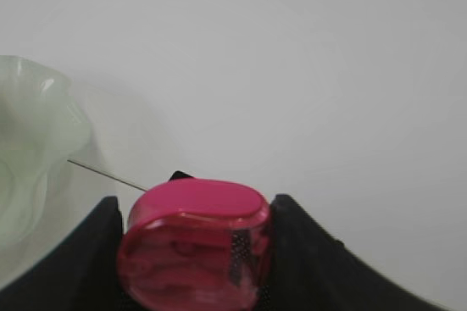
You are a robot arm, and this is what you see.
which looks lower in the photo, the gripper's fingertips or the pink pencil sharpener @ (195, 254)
the pink pencil sharpener @ (195, 254)

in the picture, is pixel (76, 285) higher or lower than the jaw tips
lower

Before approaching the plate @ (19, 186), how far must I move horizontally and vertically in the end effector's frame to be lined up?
12.9 centimeters to the left, 10.3 centimeters down

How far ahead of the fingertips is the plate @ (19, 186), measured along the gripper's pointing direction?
17.1 centimeters

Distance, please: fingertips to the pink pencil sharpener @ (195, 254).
2.1 centimeters

